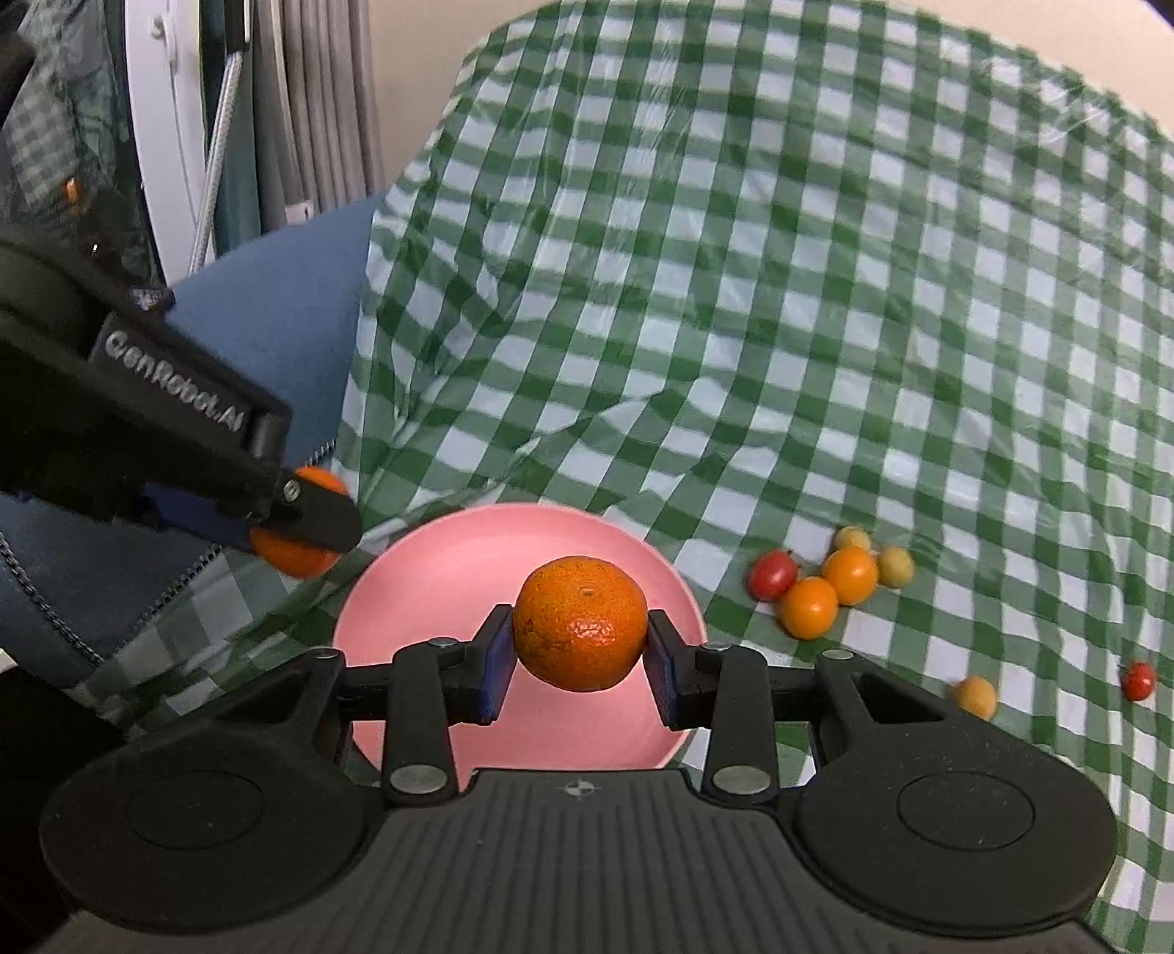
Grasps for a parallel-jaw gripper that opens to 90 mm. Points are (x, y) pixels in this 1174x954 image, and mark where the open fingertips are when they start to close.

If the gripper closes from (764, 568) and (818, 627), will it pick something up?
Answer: No

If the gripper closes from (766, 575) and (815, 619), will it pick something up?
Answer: No

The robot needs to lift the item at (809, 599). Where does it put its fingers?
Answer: [[784, 546], [804, 652]]

